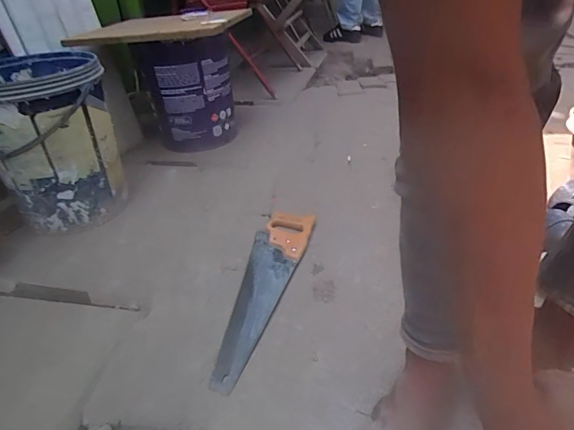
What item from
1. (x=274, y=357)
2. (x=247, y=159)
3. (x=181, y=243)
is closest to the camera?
(x=274, y=357)

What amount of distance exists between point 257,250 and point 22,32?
2.650 ft

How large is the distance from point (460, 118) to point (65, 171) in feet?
2.953

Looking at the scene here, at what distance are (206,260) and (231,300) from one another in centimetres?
14.2

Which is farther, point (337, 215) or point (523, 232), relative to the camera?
point (337, 215)

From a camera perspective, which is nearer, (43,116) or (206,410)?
(206,410)

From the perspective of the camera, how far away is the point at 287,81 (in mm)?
1896

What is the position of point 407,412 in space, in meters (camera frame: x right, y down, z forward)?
(0.158, 0.260, 0.551)

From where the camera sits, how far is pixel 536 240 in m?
0.297

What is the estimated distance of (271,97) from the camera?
69.44 inches

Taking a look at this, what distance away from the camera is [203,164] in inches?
50.83

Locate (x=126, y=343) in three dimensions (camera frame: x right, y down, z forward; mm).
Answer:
(-277, 222, 722)

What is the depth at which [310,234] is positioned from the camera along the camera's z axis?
0.946 m

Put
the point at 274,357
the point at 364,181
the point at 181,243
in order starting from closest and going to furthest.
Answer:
the point at 274,357
the point at 181,243
the point at 364,181

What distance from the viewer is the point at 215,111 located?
1333mm

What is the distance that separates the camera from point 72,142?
0.910 m

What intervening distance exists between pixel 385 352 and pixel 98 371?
18.57 inches

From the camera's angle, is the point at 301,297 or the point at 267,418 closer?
the point at 267,418

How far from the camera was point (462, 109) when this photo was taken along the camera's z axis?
10.41 inches

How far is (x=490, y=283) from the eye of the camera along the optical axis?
0.294 m

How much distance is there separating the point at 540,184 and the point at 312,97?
153.3cm

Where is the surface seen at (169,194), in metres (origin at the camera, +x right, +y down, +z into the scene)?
(-0.325, -0.056, 1.157)

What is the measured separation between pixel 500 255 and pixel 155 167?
3.937 ft
